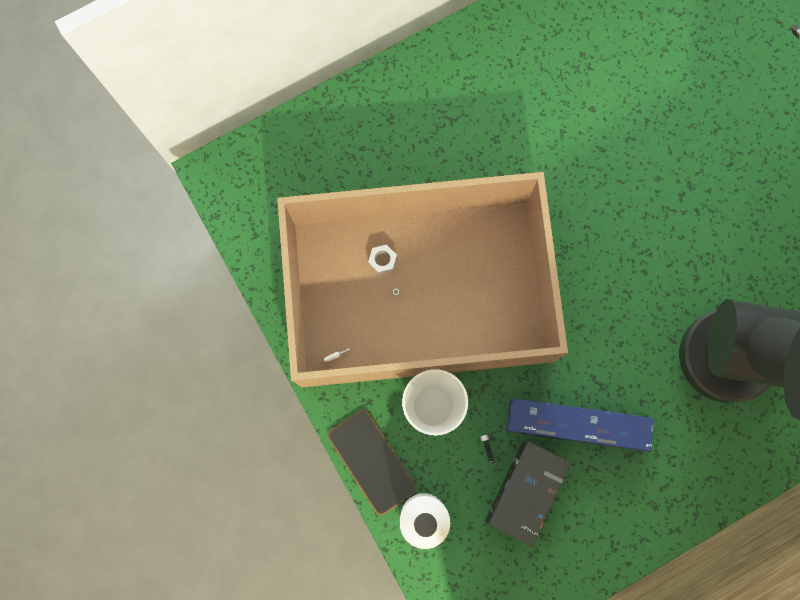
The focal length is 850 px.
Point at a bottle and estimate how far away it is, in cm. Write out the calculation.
Pixel: (424, 521)
Endpoints: (425, 493), (425, 548)
Span in pixels = 548 - 493 = 55 px
Actual span ~ 7.1 cm
Depth = focal length * actual span / span in pixels = 850 * 7.1 / 55 = 109.7 cm
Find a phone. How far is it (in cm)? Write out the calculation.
Pixel: (372, 462)
Endpoints: (352, 475), (392, 449)
Span in pixels = sqrt((392 - 352)**2 + (475 - 449)**2) = 48 px
Actual span ~ 6.9 cm
Depth = focal length * actual span / span in pixels = 850 * 6.9 / 48 = 122.2 cm
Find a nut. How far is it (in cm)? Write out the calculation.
Pixel: (382, 251)
Endpoints: (372, 248), (393, 269)
Span in pixels = sqrt((393 - 372)**2 + (269 - 248)**2) = 30 px
Actual span ~ 4.6 cm
Depth = focal length * actual span / span in pixels = 850 * 4.6 / 30 = 130.3 cm
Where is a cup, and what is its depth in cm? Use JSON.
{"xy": [435, 402], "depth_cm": 126.7}
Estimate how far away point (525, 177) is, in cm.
120.8
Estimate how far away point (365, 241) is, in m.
1.314
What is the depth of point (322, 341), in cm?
128.6
